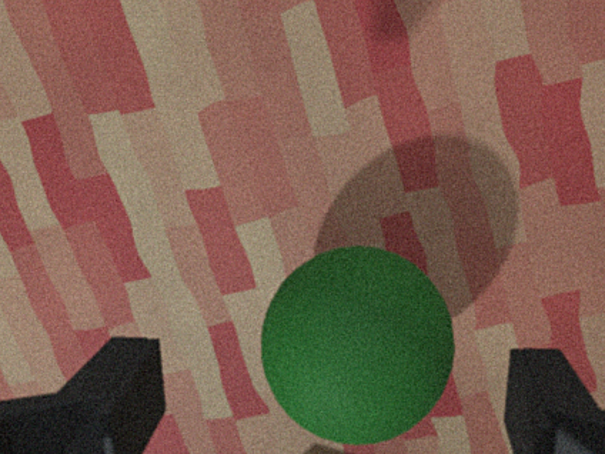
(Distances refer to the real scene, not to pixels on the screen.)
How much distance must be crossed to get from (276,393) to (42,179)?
0.127 meters

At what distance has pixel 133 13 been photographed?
226 mm

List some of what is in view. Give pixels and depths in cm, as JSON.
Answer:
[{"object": "ball", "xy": [357, 344], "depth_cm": 18.5}]

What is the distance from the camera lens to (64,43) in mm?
234

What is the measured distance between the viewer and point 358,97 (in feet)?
0.730

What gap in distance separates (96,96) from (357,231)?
110 mm

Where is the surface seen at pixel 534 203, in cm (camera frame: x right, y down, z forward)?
(8.6, -0.9, 22.5)

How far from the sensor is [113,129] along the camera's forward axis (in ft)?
0.796

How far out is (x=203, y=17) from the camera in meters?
0.222

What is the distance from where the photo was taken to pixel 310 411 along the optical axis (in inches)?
7.67

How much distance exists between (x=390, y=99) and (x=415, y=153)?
22 mm

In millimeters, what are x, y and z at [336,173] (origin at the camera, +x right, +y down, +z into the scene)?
(13, -20, 234)

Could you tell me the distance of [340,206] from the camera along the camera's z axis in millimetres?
238

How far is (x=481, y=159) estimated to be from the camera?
8.76 inches
